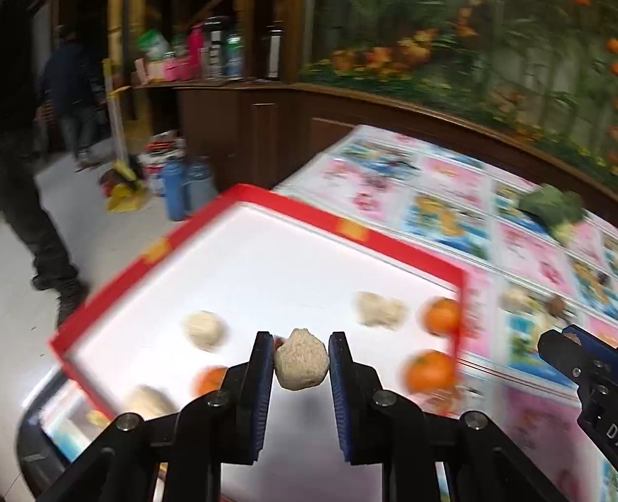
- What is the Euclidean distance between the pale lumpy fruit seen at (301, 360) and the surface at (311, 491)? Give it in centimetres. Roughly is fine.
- The distance is about 10 centimetres.
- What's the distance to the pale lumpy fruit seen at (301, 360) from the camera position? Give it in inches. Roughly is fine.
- Somewhere near 4 inches.
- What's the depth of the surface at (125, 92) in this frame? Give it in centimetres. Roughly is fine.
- Somewhere near 154 centimetres.
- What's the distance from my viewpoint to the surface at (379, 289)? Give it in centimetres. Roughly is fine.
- Depth: 27 centimetres.
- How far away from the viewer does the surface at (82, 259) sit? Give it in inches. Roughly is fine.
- That's 52 inches.
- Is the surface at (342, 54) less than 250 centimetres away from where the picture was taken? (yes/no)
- Yes.
